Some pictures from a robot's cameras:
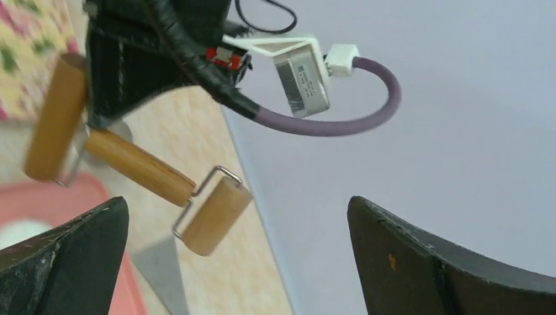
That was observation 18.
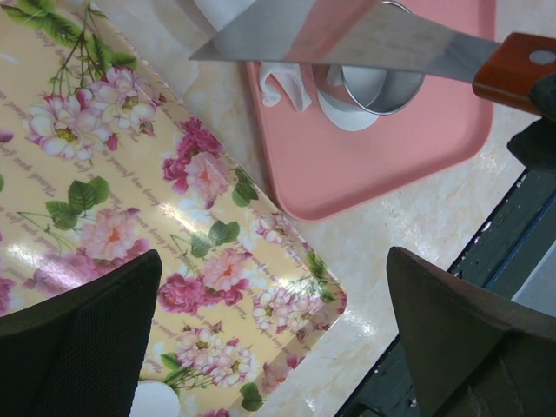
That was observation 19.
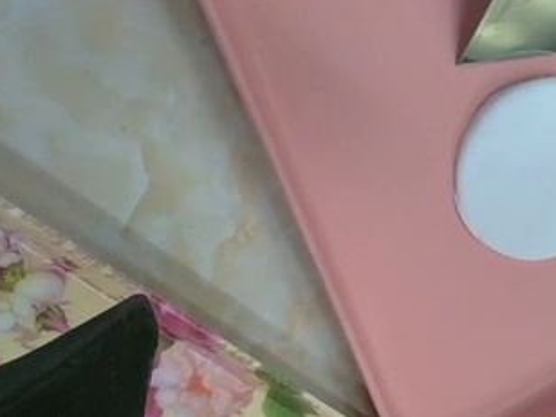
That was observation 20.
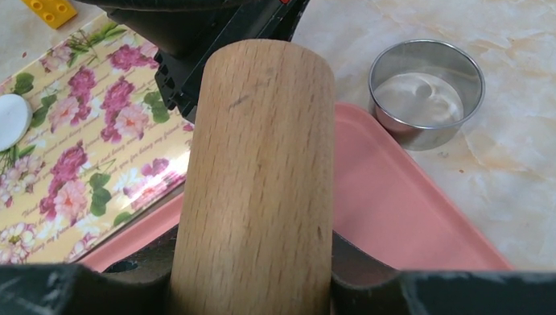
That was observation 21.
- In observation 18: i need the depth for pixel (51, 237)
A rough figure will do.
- Somewhere near 9 cm.
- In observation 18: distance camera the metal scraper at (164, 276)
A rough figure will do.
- It's roughly 49 cm from the lens.
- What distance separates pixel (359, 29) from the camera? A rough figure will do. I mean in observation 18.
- Somewhere near 63 cm.
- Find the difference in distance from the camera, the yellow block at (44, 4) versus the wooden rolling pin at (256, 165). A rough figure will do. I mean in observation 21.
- by 27 cm
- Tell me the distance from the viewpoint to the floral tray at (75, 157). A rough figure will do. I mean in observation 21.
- About 29 cm from the camera.
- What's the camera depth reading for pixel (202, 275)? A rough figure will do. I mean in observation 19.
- Somewhere near 26 cm.
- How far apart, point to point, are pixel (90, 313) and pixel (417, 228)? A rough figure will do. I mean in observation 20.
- The distance is about 10 cm.
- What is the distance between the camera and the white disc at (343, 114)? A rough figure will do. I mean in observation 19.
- I'd say 28 cm.
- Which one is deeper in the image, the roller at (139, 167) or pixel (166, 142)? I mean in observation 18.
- I think pixel (166, 142).
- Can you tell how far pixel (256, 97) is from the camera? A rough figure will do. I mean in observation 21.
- The camera is 7 cm from pixel (256, 97).
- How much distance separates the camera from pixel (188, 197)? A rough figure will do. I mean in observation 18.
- I'd estimate 27 cm.
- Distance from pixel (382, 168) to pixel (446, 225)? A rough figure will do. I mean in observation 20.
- It comes to 3 cm.
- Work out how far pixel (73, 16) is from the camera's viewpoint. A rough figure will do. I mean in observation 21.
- I'd estimate 37 cm.
